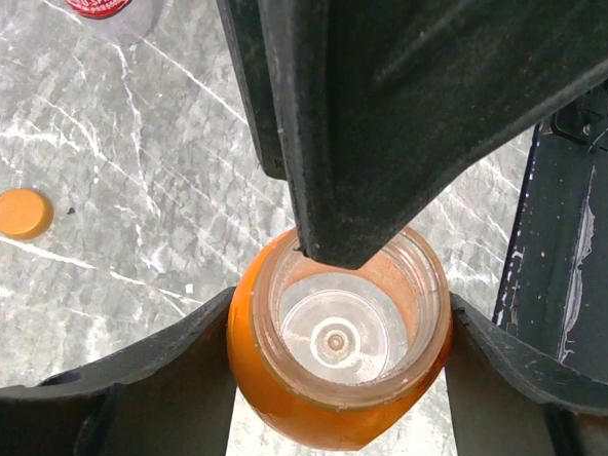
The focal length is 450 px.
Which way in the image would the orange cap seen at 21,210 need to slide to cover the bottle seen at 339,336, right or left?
right
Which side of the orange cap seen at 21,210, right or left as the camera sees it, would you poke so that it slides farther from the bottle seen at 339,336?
right
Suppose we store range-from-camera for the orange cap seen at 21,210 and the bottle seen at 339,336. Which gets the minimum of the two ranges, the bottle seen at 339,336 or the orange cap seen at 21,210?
the bottle
